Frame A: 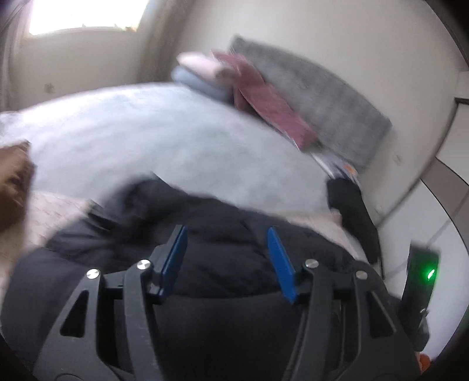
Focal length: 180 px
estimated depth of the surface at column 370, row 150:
48.3 inches
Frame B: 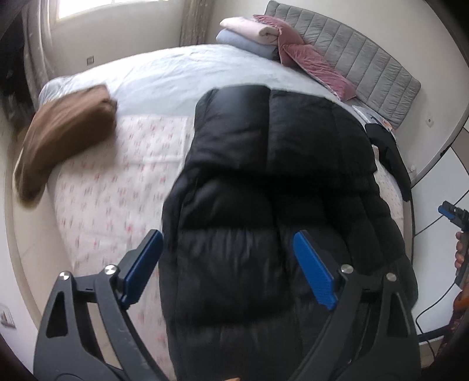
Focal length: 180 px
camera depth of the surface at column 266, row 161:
10.9 inches
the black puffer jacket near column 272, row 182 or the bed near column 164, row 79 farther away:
the bed
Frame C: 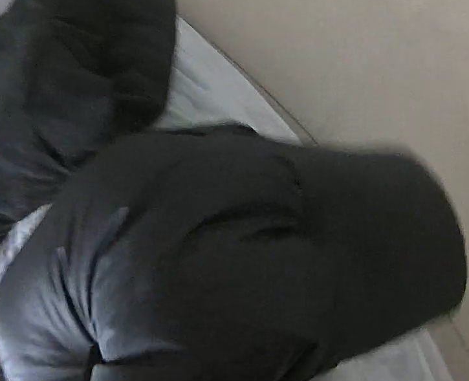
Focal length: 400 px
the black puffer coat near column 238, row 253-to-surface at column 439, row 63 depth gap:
17.8 inches
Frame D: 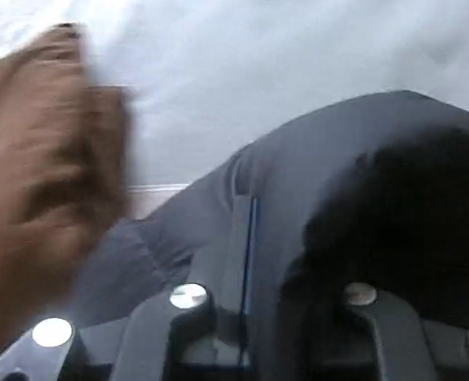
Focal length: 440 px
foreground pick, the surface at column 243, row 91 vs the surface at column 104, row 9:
the surface at column 243, row 91
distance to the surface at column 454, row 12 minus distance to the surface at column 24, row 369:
10.3 inches
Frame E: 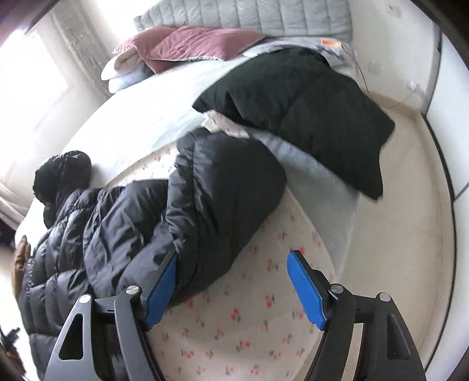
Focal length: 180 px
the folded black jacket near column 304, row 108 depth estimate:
9.4 inches
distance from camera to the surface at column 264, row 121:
10.7 inches
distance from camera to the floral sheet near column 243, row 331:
6.6 inches
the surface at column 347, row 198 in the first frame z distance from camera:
27.3 inches
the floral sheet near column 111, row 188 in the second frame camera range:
12.5 inches
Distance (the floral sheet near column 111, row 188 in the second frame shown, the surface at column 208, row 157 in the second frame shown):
8.7 inches
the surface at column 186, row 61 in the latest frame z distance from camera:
32.5 inches
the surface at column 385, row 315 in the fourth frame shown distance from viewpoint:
3.1 inches
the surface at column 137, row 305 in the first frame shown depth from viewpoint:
2.0 inches
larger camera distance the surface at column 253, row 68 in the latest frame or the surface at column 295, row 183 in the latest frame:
the surface at column 253, row 68 in the latest frame
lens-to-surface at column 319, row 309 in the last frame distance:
2.5 inches
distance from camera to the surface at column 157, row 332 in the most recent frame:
7.0 inches
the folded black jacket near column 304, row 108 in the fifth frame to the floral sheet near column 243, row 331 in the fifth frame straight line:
12.5 inches
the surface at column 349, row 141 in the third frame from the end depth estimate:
23.9 inches
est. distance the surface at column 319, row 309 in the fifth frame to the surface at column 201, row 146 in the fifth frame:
6.3 inches
